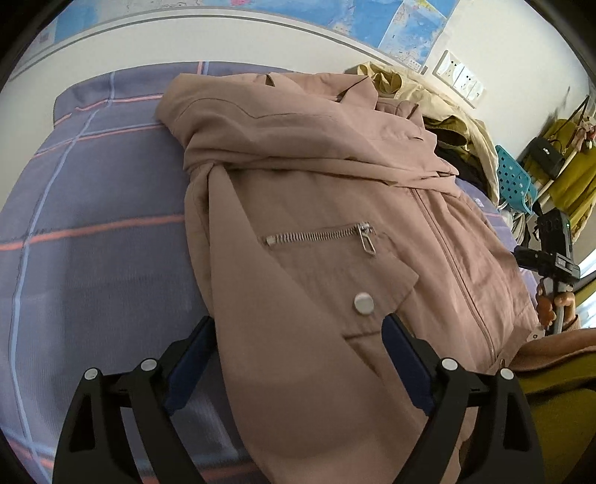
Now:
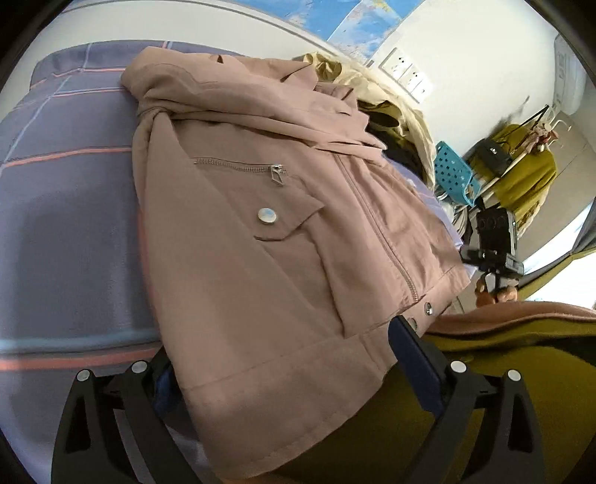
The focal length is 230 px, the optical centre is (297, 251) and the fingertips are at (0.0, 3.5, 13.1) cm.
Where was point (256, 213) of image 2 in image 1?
[352, 304]
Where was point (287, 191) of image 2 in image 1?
[379, 262]
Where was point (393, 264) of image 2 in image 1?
[476, 325]
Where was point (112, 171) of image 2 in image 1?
[164, 253]
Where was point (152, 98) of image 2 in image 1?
[201, 148]
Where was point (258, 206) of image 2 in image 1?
[352, 293]
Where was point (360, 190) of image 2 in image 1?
[443, 236]
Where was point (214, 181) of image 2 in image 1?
[297, 270]
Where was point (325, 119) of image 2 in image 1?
[399, 149]
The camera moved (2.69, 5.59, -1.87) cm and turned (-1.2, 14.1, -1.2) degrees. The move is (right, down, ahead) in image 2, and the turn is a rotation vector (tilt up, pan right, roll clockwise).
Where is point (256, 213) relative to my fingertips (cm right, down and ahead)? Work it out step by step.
In image 1: (352, 304)
Lens distortion: small
Corrected for the turn = (352, 304) rotated by (1.2, -14.1, 1.2) degrees = (293, 298)
Parallax in y = 298 - 213 = 85 px
Pixels from centre = 298 - 251 = 47 px
Depth = (focal length × move down - pixels from centre × move ahead) / parallax = (230 × 5.59 - 47 × (-1.87)) / 85 = (1285.7 - (-87.89)) / 85 = 1373.59 / 85 = 16.2 cm
Right of the camera = (x - centre x) × depth / focal length = (256 - 297) × 16.2 / 230 = -2.9 cm
Down from the camera = (y - centre y) × depth / focal length = (213 - 251) × 16.2 / 230 = -2.7 cm
From the fingertips = (right, down, depth) - fingertips = (-2.9, -2.7, 16.2) - (0.0, 3.5, 13.1) = (-2.9, -6.2, 3.1) cm
Between the fingers? no
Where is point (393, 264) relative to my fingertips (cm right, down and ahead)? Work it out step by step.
In image 1: (476, 325)
Lens distortion: too large to triangulate
Depth ≈ 19.6 cm
Right of the camera ≈ 8.7 cm
Down from the camera ≈ 1.2 cm
From the fingertips = (right, down, depth) - fingertips = (8.7, 1.2, 19.6) - (0.0, 3.5, 13.1) = (8.7, -2.3, 6.5) cm
Between the fingers? no
